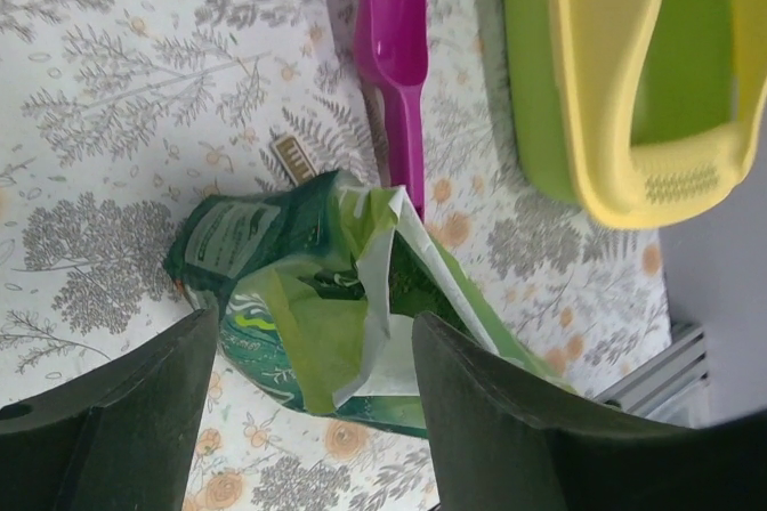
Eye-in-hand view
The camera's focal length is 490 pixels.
(1) Say right or left: where are the gripper jaws relative to the purple scoop seen at <392, 15> in the photo? Format: JSON
Solution: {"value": "left"}
(2) Camera-relative depth: does the green bag seen at <317, 262> move closer or farther to get to the purple scoop seen at <392, 15>? Format: JSON
Solution: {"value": "farther"}
(3) So, is the green bag seen at <317, 262> within 0.05 m of the straight line the gripper's pointing along? Format: JSON
Solution: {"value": true}
